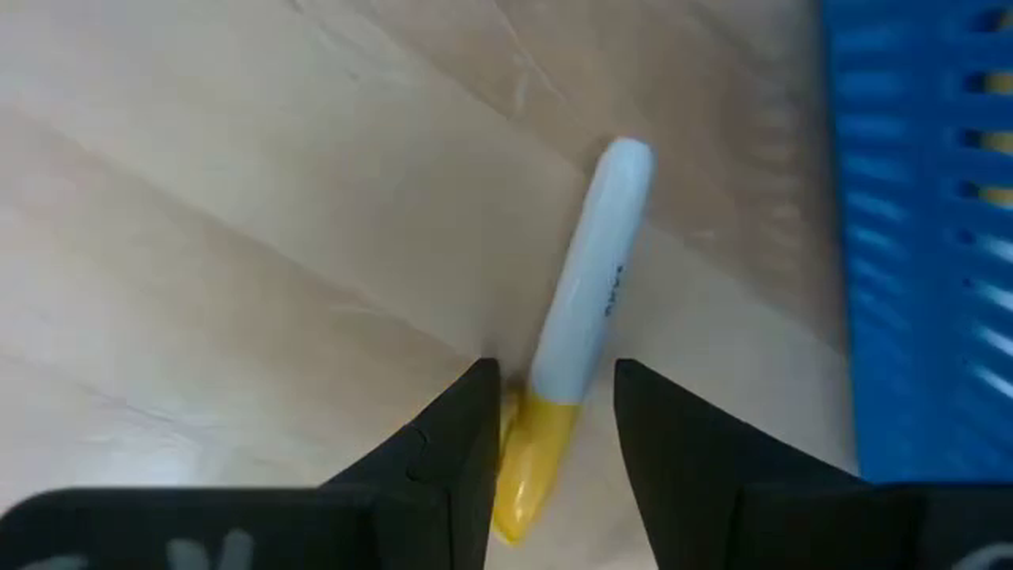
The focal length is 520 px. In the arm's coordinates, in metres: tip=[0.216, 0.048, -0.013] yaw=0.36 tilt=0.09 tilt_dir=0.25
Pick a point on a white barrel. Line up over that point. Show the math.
White barrel: at (567, 350)
Going straight down, the gripper lands at: (558, 376)
Error right in the image ≈ 0.002 m
Error up in the image ≈ 0.007 m
Image right, in the arm's axes = (cos(yaw), sin(yaw)) = (cos(0.36), sin(0.36)) = (0.936, 0.352)
Image up, in the arm's axes = (-sin(yaw), cos(yaw)) = (-0.352, 0.936)
Move = error right * image right + error up * image up = 0.002 * (0.936, 0.352) + 0.007 * (-0.352, 0.936) = (-0.001, 0.007) m
Goal = tip + move = (0.216, 0.048) + (-0.001, 0.007) = (0.215, 0.055) m
Distance to move = sqrt((-0.001)^2 + 0.007^2) = 0.007 m
Lined up before the move (within 0.02 m)? 0.007 < 0.02, so yes
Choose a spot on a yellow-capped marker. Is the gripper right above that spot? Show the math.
Yellow-capped marker: at (540, 421)
Going straight down, the gripper lands at: (558, 376)
Error right in the image ≈ -0.004 m
Error up in the image ≈ -0.009 m
Image right, in the arm's axes = (cos(yaw), sin(yaw)) = (cos(0.36), sin(0.36)) = (0.936, 0.352)
Image up, in the arm's axes = (-sin(yaw), cos(yaw)) = (-0.352, 0.936)
Move = error right * image right + error up * image up = -0.004 * (0.936, 0.352) + (-0.009) * (-0.352, 0.936) = (-0.001, -0.010) m
Goal = tip + move = (0.216, 0.048) + (-0.001, -0.010) = (0.215, 0.038) m
Distance to move = sqrt((-0.001)^2 + (-0.010)^2) = 0.010 m
Lined up (within 0.02 m)? 0.010 < 0.02, so yes
